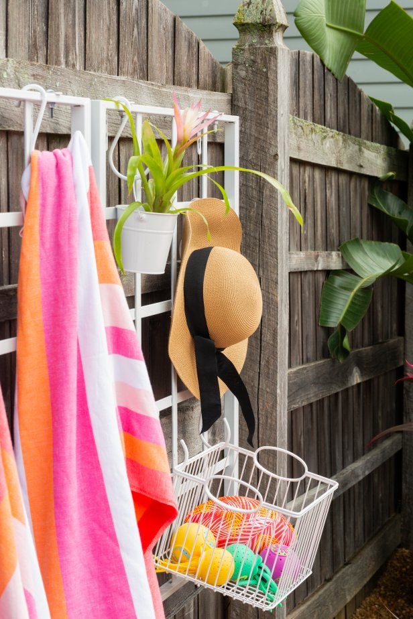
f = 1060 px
Judging by the image, how wide do you think the black ribbon bow at (209, 352) is? In meters, please.

0.05 m, roughly.

how long is the thing, the straw sun hat at (213, 311)
In meters, please.

close to 0.43 m

Before I pick it up, is the hanging white planter pot at (147, 240) wider than 0.07 m?

Yes

What's your best estimate of how long the black ribbon bow at (209, 352) is? In meters, please.

Around 0.38 m, longest side.

how wide would u say the white wire basket at (245, 523) is
In meters, please.

The white wire basket at (245, 523): about 0.33 m.

How big is the colorful ball in basket at (243, 522) along its longest side? In meters, please.

I'd put the colorful ball in basket at (243, 522) at 0.20 m.

From the camera, how far is the colorful ball in basket at (243, 522)? In meters, please.

1.96 m.

